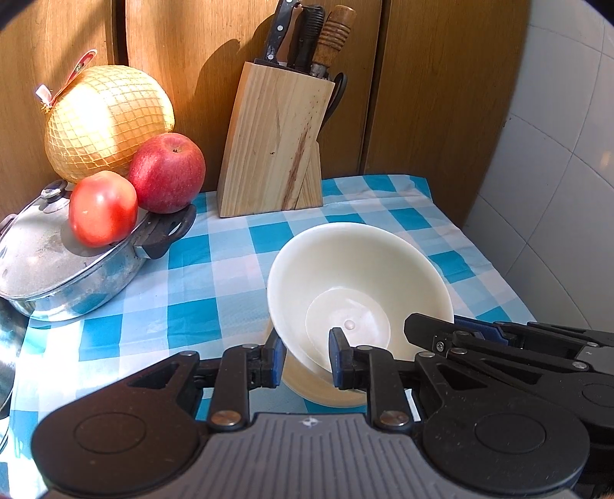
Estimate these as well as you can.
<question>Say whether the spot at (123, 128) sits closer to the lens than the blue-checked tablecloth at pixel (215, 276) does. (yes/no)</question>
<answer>yes</answer>
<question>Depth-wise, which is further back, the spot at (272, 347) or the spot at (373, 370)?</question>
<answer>spot at (272, 347)</answer>
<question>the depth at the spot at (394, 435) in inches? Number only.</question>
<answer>2.1</answer>
